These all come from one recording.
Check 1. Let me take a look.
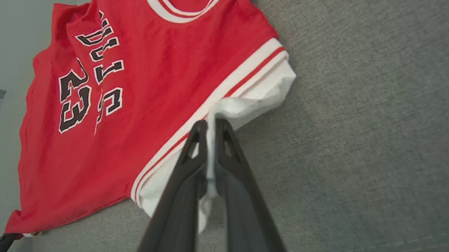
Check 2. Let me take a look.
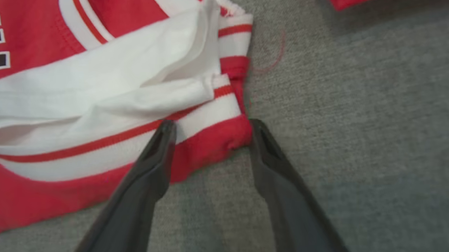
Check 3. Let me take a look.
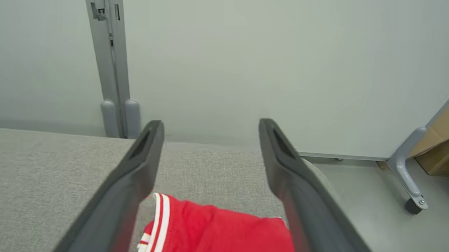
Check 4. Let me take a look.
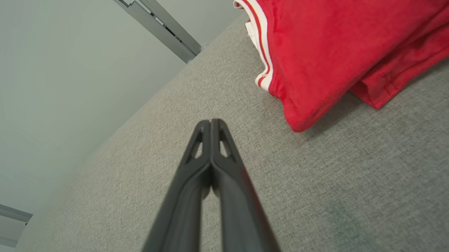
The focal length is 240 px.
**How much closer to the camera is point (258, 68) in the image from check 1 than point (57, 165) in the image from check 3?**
15.1 centimetres

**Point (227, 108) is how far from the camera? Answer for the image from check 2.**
10.5 centimetres

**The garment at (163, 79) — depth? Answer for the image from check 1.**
20.3 centimetres

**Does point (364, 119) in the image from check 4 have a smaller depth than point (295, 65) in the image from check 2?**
no

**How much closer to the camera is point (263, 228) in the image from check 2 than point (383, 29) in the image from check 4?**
5.2 centimetres

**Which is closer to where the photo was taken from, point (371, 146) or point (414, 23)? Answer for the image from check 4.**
point (414, 23)

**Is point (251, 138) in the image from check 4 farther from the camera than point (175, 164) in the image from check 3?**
no

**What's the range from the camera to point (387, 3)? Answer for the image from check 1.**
14.0 centimetres

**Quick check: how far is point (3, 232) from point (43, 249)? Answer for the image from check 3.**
5.0 centimetres

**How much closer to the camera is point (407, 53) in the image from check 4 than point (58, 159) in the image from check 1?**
13.4 centimetres

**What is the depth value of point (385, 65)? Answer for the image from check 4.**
15.7 centimetres

